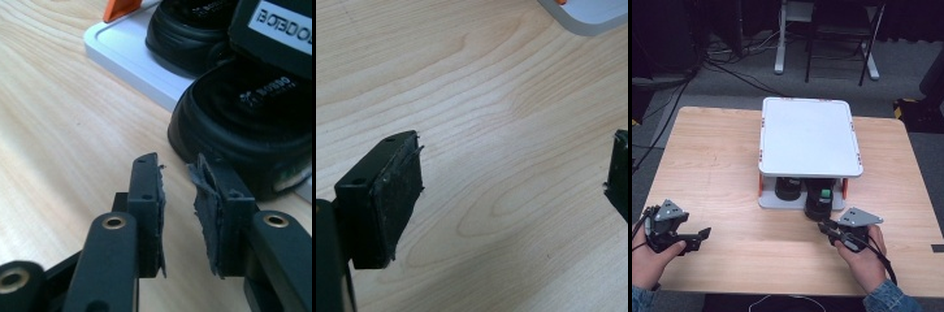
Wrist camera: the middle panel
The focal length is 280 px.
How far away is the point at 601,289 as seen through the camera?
0.468ft

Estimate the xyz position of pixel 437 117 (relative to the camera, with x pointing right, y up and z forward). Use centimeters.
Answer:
(-2.2, 2.5, 18.6)

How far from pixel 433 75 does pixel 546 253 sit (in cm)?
13.7

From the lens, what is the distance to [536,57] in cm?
21.2

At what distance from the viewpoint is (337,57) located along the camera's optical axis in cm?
20.5

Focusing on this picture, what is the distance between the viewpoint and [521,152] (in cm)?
17.6

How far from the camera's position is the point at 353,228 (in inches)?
3.03

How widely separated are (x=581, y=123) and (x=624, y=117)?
0.110ft

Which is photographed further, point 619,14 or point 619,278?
point 619,14

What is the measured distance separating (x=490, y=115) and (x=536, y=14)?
110 millimetres

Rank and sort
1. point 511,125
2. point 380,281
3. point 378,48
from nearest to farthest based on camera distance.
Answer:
point 380,281 < point 511,125 < point 378,48

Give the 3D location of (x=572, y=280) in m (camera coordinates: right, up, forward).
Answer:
(0.053, -0.066, 0.145)

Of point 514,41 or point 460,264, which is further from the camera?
point 514,41

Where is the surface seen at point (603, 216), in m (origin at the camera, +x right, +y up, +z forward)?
(0.078, -0.036, 0.159)

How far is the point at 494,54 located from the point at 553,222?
0.428ft

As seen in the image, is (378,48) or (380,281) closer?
(380,281)

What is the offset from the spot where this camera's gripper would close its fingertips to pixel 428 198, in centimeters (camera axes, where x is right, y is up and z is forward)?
(-3.9, -2.8, 5.6)

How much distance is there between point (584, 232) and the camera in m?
0.16

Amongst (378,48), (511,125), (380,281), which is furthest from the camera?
(378,48)

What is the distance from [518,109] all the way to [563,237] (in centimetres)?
8.7

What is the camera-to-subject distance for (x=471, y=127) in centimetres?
18.3

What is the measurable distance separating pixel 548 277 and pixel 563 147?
80 millimetres

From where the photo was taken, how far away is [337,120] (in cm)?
18.3

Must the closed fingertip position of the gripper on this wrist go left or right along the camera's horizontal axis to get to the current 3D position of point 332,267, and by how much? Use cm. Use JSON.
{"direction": "left", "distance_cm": 4.1}

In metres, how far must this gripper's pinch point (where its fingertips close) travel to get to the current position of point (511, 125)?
0.08

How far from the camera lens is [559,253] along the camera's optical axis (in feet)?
0.49

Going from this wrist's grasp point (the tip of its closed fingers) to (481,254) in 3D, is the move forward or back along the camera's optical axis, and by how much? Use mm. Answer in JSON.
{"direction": "forward", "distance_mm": 43}
